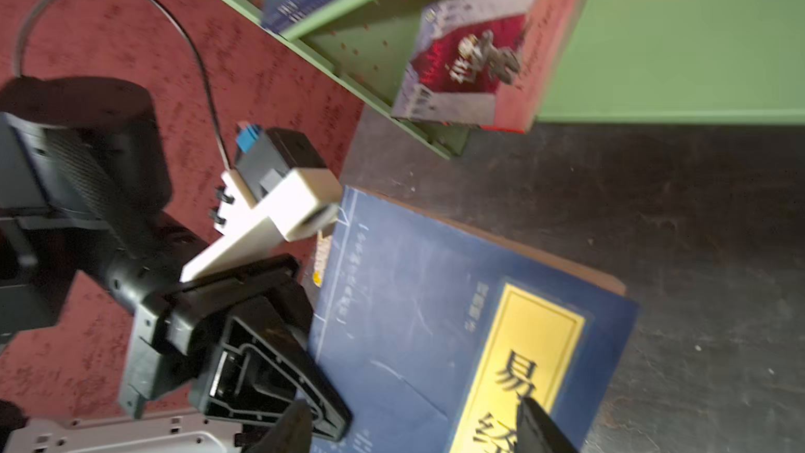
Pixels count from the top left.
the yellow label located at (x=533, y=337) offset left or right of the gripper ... 47 mm to the right
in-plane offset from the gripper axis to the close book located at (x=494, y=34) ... 78 mm to the right, then 90 mm up
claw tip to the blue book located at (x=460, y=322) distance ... 56 mm
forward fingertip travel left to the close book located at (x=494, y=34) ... 305 mm
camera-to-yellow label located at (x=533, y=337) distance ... 134 mm
